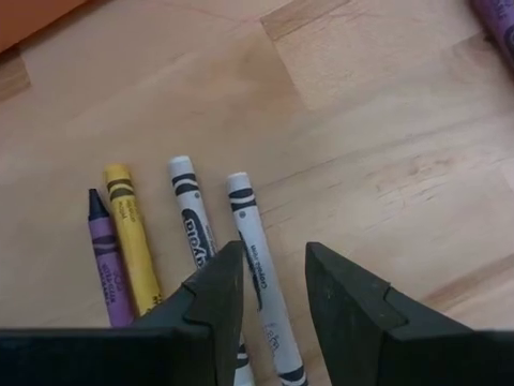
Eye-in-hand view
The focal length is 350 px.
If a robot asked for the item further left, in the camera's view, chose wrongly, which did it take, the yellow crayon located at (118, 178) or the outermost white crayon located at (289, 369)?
the outermost white crayon
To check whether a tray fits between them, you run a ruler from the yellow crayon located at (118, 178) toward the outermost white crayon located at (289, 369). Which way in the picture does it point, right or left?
right
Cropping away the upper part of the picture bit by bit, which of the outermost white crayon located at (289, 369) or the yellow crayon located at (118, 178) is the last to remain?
the outermost white crayon
